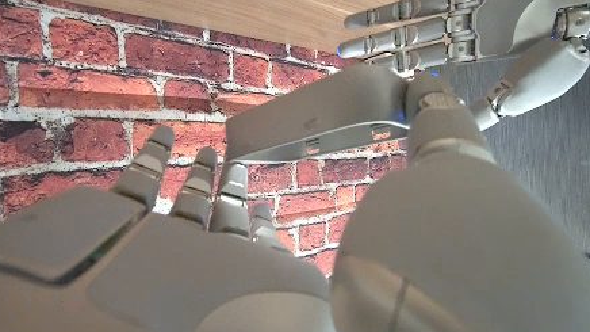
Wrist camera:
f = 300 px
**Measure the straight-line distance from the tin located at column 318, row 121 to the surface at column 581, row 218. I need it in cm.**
208.4cm

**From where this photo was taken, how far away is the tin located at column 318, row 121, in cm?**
12.8cm

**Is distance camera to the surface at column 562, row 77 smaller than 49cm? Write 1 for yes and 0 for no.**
1

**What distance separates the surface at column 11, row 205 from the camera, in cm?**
36.6cm

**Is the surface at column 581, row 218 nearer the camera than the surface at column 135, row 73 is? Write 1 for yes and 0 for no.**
0

